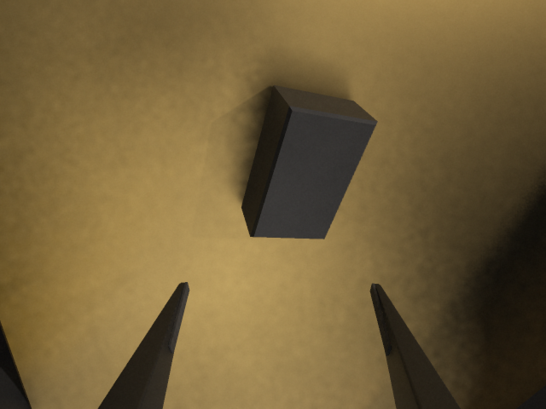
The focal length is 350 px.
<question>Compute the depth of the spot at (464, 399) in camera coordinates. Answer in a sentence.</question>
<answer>From the viewpoint of this photo, the spot at (464, 399) is 56.1cm away.</answer>
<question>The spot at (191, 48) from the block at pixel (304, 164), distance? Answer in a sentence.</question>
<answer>The actual distance between the spot at (191, 48) and the block at pixel (304, 164) is close to 7.1cm.</answer>
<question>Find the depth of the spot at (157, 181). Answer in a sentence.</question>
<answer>From the viewpoint of this photo, the spot at (157, 181) is 18.6cm away.</answer>
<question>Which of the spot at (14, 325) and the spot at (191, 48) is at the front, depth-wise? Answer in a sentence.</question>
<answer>In the comparison between the spot at (14, 325) and the spot at (191, 48), the closer to the camera is the spot at (191, 48).</answer>
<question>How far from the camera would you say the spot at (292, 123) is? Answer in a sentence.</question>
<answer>The range from the camera to the spot at (292, 123) is 15.2cm.</answer>
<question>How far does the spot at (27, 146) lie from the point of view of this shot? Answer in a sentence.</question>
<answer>The camera sees the spot at (27, 146) at a depth of 15.9cm.</answer>
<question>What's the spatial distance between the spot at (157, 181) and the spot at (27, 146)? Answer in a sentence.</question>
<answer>Between the spot at (157, 181) and the spot at (27, 146), the distance is 5.9cm.</answer>
